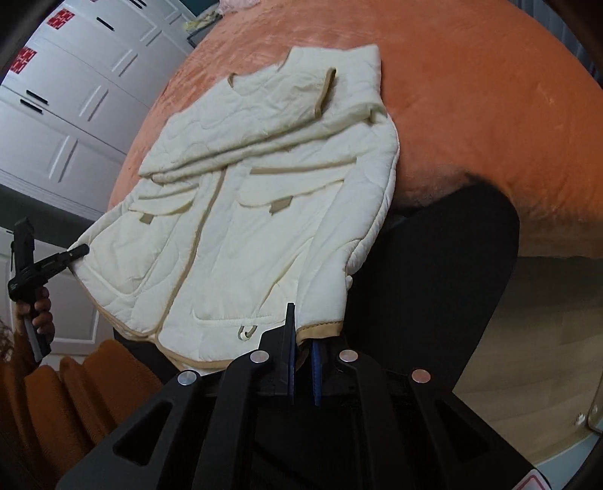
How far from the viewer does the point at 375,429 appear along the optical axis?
4.5cm

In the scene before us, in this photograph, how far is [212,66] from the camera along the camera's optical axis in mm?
565

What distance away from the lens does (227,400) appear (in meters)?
0.056

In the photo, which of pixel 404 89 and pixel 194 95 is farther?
pixel 194 95

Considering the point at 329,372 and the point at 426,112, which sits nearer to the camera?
the point at 329,372

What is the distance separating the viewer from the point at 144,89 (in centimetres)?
103.5

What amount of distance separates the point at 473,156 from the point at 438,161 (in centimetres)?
5.3

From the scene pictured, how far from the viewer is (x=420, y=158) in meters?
0.234

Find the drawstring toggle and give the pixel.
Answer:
[246,335]

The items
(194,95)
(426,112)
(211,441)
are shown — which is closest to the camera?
(211,441)

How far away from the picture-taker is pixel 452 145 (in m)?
0.226

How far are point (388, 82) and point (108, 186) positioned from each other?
145.3 centimetres

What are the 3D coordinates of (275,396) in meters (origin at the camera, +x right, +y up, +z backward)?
(-0.009, -0.047, -0.066)

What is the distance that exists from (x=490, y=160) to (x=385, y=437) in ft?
1.004

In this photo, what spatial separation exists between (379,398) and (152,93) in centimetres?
191.8

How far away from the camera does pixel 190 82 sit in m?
0.589

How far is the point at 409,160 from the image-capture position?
0.239m

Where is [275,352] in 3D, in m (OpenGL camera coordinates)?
(-0.011, -0.039, -0.086)
